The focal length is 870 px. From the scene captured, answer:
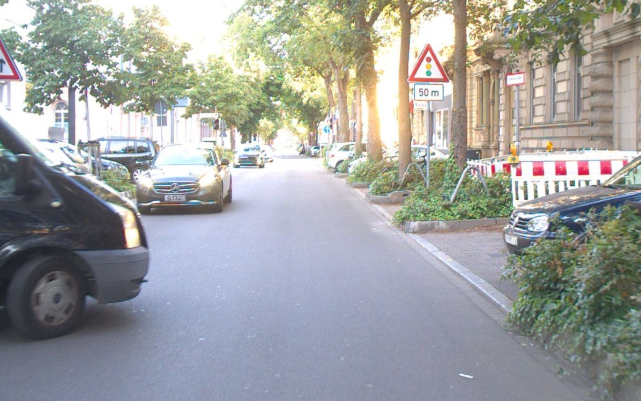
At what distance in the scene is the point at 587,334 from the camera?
241 inches

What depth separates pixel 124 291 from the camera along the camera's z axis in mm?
7258

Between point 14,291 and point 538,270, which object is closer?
point 538,270

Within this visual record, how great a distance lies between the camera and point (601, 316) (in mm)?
6109

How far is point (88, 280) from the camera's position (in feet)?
23.7

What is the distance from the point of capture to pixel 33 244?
688 cm

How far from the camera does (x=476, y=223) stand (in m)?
15.0

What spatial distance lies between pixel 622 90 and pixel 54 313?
19.3 m

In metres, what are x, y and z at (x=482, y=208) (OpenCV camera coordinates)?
(2.88, 0.14, 15.31)

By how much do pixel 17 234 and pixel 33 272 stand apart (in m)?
0.31

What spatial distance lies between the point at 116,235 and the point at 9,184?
0.91 m

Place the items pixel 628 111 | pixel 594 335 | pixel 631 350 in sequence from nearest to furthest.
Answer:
pixel 631 350 → pixel 594 335 → pixel 628 111

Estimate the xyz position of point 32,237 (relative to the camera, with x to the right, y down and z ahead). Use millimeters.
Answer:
(-2266, 274, 6953)

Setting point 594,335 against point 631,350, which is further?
point 594,335

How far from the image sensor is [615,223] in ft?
23.6

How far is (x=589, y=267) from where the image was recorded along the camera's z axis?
6340 millimetres

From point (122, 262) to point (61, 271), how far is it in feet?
1.56

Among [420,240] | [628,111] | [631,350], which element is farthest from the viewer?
[628,111]

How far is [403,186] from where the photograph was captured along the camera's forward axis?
23.1 meters

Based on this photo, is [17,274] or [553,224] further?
[553,224]

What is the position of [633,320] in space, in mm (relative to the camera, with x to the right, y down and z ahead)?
(2091, 761, 5747)

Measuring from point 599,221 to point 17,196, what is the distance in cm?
476

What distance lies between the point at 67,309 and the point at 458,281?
14.9ft
